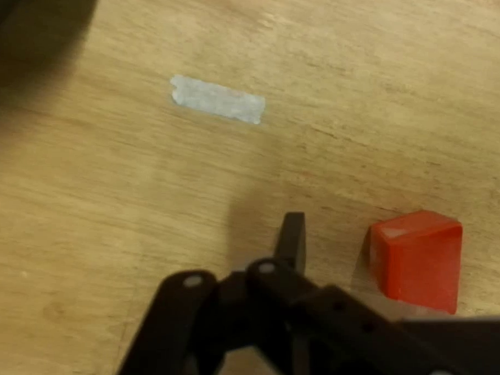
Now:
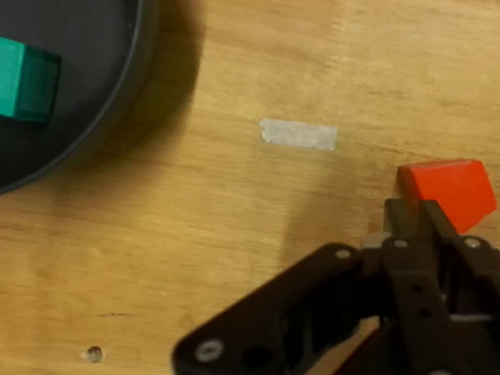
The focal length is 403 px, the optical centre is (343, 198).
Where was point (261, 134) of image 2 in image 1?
[172, 93]
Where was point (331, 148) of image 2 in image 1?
[256, 122]
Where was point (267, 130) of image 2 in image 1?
[179, 90]
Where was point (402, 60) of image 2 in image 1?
[347, 32]
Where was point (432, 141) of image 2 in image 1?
[372, 129]
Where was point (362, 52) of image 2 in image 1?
[303, 16]
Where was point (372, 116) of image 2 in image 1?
[308, 91]
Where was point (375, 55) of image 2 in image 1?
[317, 21]
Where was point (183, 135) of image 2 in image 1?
[70, 81]
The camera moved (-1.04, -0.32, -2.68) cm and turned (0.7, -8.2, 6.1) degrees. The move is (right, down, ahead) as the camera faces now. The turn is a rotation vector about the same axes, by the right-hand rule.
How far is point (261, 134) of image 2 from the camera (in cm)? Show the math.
Match in image 1: (172, 93)
Lens distortion: small
With the camera's turn undone = (172, 93) rotated by (-0.7, 8.2, -6.1) degrees = (228, 118)
Shift in x = 228 − 261 = -33 px
Pixels from centre = 228 − 343 = -115 px
Depth = (focal length × move right − pixels from centre × move ahead) ÷ shift = (403 × (-1.04) − (-115) × (-2.68)) ÷ (-33) = (-419.12 − 308.2) ÷ (-33) = -727.32 ÷ (-33) = 22.0 cm
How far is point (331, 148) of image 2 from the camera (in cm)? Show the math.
Match in image 1: (256, 122)
Lens distortion: small
With the camera's turn undone = (256, 122) rotated by (-0.7, 8.2, -6.1) degrees = (308, 135)
Shift in x = 308 − 331 = -23 px
Pixels from centre = 308 − 343 = -35 px
Depth = (focal length × move right − pixels from centre × move ahead) ÷ shift = (403 × (-1.04) − (-35) × (-2.68)) ÷ (-23) = (-419.12 − 93.8) ÷ (-23) = -512.92 ÷ (-23) = 22.3 cm
